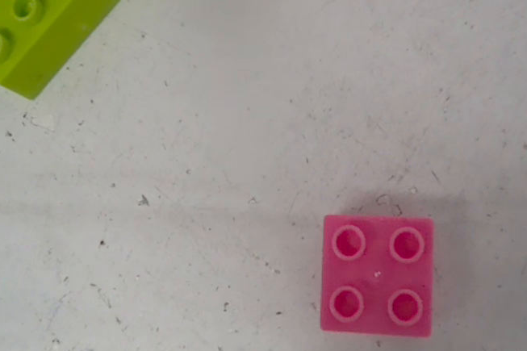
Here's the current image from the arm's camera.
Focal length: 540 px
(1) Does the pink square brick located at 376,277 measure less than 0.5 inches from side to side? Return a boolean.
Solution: False
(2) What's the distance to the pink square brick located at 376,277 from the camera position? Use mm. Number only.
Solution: 157
